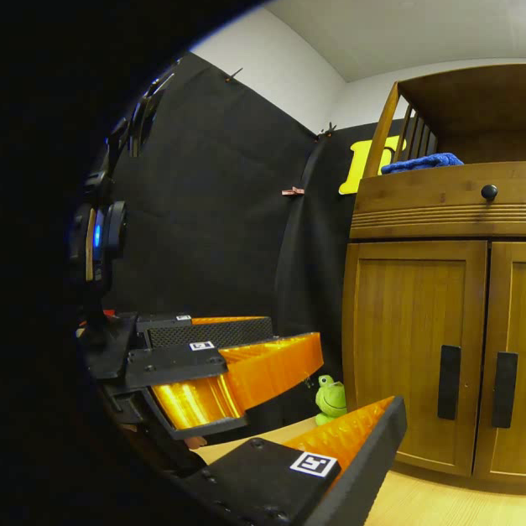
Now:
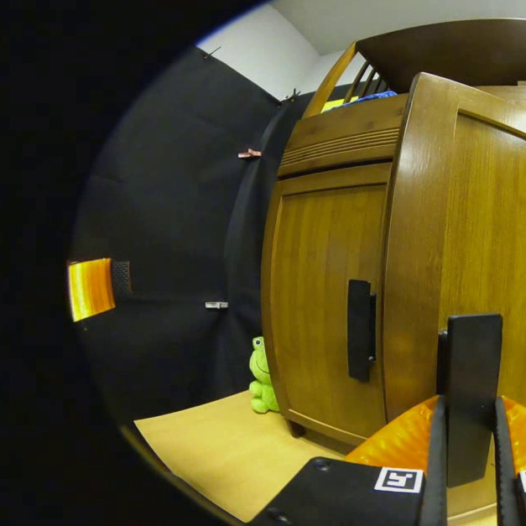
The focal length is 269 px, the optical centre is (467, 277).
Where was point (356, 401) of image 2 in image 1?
[434, 435]
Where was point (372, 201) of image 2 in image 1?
[453, 275]
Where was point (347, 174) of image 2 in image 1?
[427, 248]
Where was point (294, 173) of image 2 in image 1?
[368, 238]
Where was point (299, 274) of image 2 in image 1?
[385, 333]
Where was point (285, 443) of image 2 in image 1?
hidden
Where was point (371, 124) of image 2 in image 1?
[442, 197]
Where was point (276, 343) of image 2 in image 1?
[357, 388]
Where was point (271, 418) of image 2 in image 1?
hidden
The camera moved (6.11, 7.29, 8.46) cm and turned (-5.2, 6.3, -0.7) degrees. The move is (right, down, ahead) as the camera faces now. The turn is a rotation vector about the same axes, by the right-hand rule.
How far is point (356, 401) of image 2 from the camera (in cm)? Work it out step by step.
Same point in image 1: (434, 435)
Lens distortion: too large to triangulate
Depth by eye: about 34.9 cm
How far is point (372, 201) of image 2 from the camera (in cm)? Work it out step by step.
Same point in image 1: (453, 275)
Lens distortion: too large to triangulate
Depth by eye: about 33.3 cm
